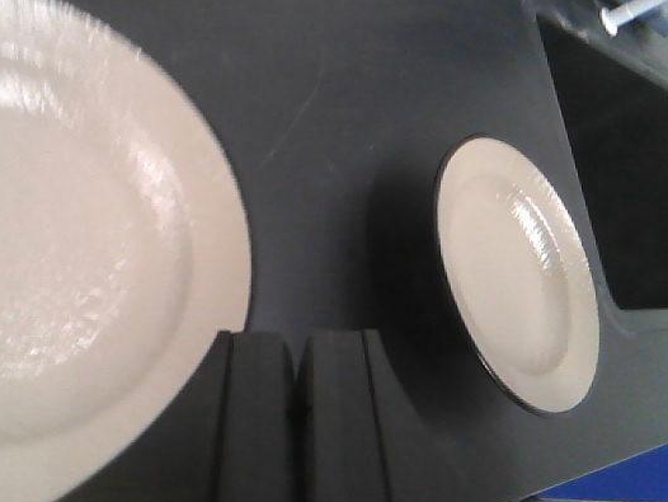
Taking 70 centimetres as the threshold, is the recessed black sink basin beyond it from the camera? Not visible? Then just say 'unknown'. Yes.
